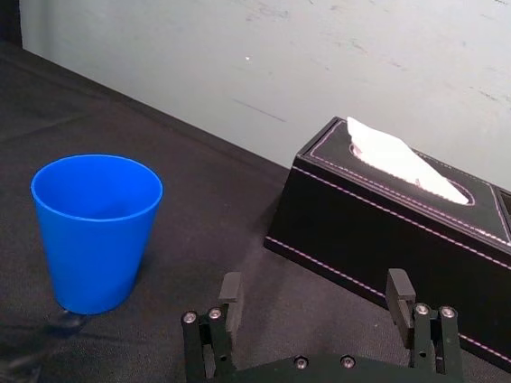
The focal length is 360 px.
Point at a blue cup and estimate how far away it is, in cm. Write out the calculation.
Location: (97, 201)
Edge pixels: (89, 155), (121, 301)
Apparent span = √((121 − 89)² + (301 − 155)²) = 149 px
Physical span ≈ 9.3 cm
Distance = focal length × physical span ÷ apparent span = 360 × 9.3 ÷ 149 = 22.5 cm
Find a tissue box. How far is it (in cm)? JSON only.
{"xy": [494, 256], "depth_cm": 24.4}
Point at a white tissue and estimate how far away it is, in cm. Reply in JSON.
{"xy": [384, 152], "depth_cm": 30.3}
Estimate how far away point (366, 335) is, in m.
0.266
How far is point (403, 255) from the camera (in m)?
0.269
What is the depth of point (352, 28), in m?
0.597
